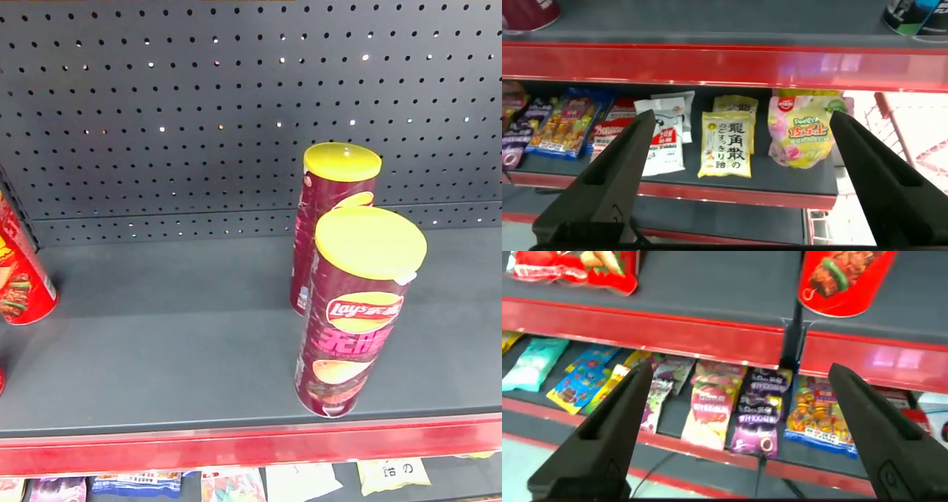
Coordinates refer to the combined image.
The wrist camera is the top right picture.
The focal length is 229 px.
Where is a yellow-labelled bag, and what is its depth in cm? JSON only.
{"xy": [726, 145], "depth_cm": 60.2}
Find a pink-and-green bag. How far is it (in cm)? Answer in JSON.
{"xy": [802, 132], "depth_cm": 49.6}
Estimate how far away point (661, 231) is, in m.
0.909
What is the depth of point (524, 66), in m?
0.246
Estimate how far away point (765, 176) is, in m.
0.581
